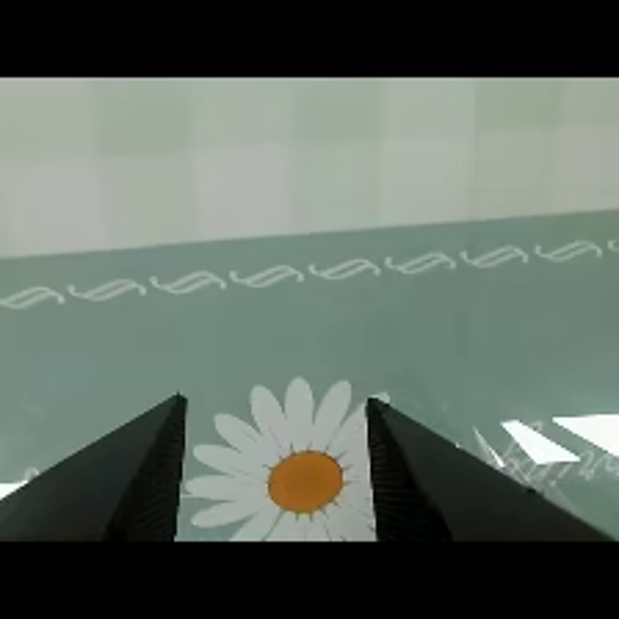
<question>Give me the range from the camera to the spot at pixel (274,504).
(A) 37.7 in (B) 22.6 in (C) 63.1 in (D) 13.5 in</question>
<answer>D</answer>
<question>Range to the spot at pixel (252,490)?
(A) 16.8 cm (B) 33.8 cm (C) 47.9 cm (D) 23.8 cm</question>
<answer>B</answer>
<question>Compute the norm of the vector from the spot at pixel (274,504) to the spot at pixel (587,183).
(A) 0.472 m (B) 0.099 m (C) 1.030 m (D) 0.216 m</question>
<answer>D</answer>
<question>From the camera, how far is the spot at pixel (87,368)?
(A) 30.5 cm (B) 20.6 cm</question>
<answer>A</answer>
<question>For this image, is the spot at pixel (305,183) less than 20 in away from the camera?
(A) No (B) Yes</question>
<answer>B</answer>
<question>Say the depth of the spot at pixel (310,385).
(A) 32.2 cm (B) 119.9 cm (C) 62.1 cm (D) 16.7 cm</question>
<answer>A</answer>
